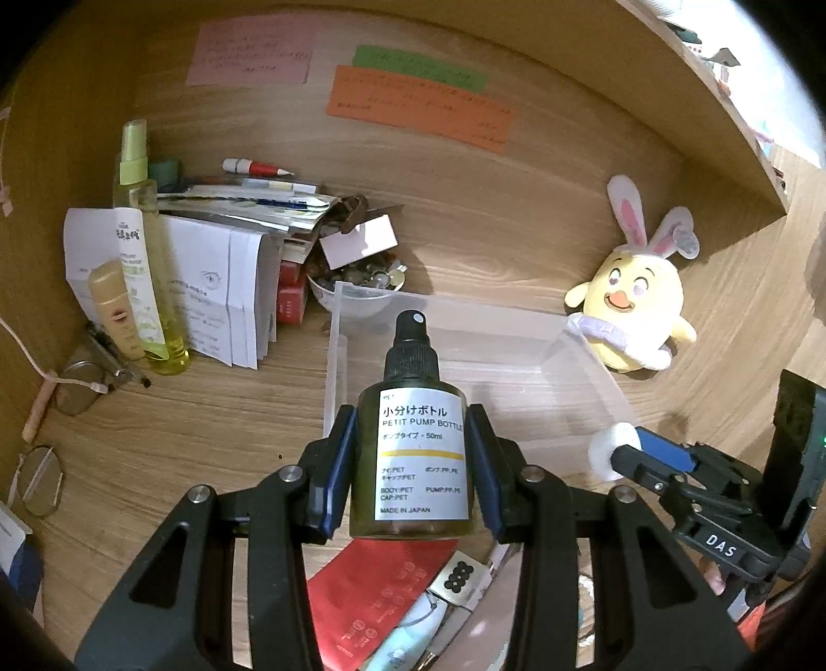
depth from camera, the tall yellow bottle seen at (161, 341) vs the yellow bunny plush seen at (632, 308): closer
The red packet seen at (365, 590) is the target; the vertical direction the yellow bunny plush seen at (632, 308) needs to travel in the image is down.
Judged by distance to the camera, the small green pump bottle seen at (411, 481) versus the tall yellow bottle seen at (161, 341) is closer.
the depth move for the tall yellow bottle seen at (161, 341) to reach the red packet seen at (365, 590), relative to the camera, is closer
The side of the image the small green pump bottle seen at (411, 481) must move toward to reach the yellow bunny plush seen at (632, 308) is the right.
